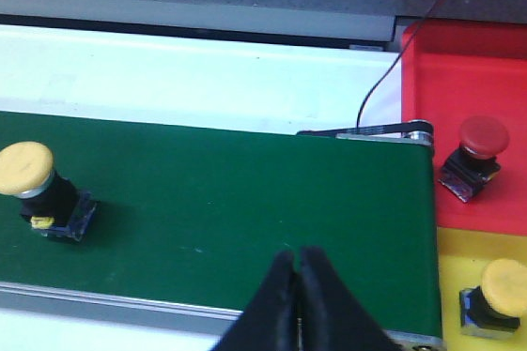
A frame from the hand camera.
Do I correct left or right to get aligned with the large round red button at x=483, y=134?

right

Which side of the fingers is the yellow button at x=24, y=164 on, and how far over? Report lengths in inches.

left 6.8

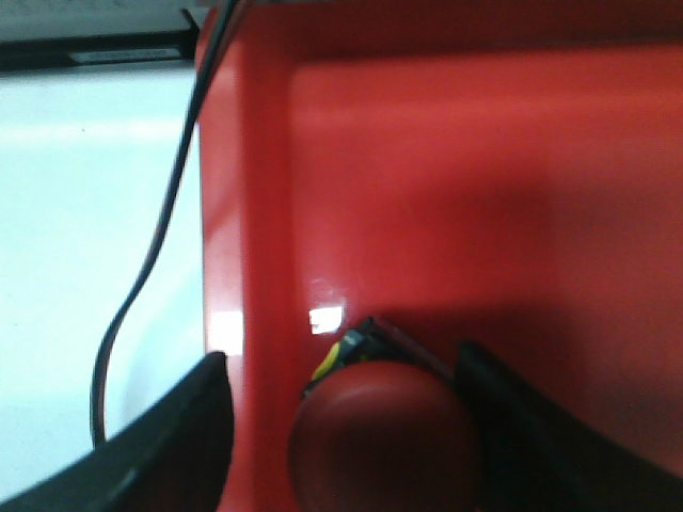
Do I correct left or right to get aligned with the red plastic tray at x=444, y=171?

right

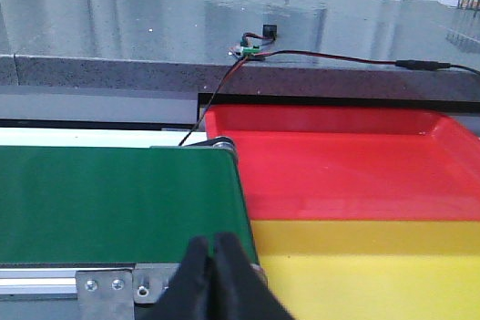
Do I correct left or right to get aligned with the red tray at x=315, y=162?

right

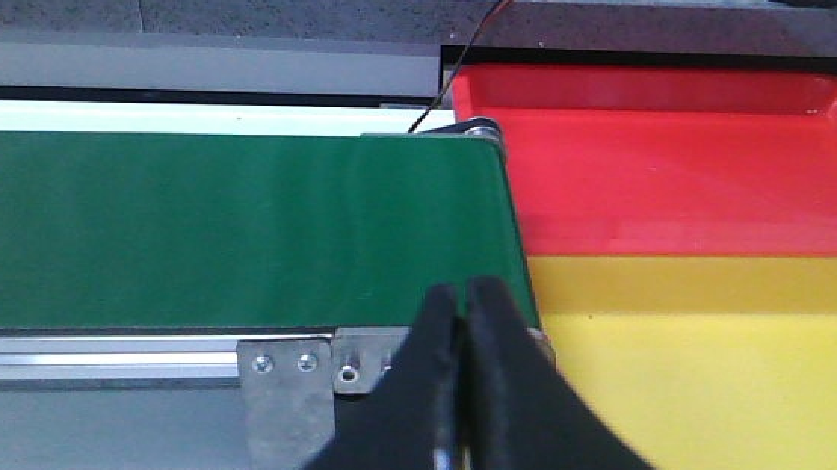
Do I correct left or right to get aligned with the yellow tray at x=775, y=381?

right

